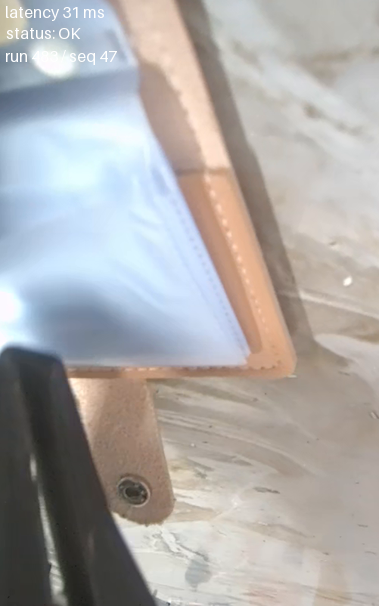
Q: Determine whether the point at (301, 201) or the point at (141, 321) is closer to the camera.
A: The point at (301, 201).
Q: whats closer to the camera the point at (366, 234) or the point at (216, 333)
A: The point at (366, 234).
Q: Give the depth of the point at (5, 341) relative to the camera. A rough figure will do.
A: 12 cm.
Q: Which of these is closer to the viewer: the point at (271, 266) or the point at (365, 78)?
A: The point at (365, 78).
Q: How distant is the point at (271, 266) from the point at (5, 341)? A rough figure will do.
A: 6 cm.
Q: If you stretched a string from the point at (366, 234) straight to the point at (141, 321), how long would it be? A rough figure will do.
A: 5 cm.
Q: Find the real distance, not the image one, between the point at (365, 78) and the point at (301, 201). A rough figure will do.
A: 2 cm.
